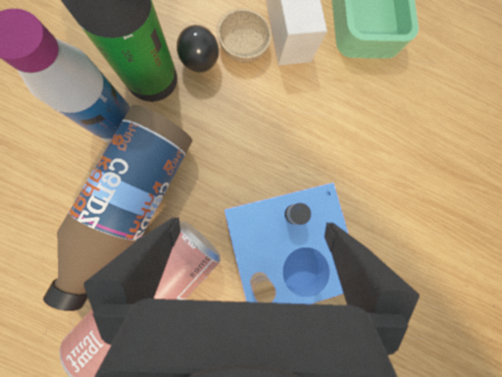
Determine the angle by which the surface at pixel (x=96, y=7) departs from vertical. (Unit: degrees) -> 25 degrees
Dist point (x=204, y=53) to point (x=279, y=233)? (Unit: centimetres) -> 18.5 cm
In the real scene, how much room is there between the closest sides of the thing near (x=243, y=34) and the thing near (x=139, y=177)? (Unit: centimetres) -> 10.3 cm
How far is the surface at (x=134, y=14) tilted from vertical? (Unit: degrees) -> 0 degrees
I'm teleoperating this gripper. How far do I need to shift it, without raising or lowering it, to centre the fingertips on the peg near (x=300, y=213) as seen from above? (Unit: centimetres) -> 4.5 cm
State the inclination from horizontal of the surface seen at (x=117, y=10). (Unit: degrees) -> 66 degrees
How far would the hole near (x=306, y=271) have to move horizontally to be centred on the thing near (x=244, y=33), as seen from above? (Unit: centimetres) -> 24.9 cm
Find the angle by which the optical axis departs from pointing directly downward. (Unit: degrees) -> 9 degrees
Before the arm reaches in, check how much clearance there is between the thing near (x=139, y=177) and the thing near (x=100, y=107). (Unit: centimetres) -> 0.4 cm
